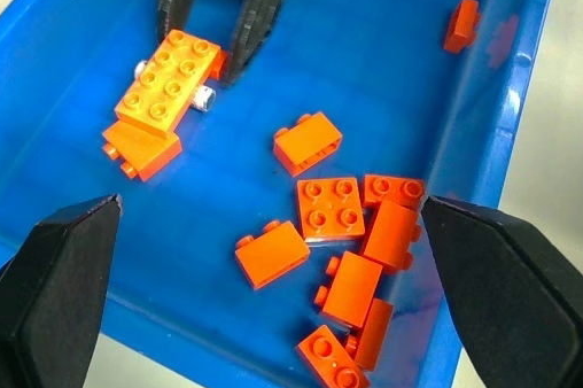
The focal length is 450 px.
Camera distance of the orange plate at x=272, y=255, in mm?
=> 199 mm
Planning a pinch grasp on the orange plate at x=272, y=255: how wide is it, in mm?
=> 19 mm
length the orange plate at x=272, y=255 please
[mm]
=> 29 mm
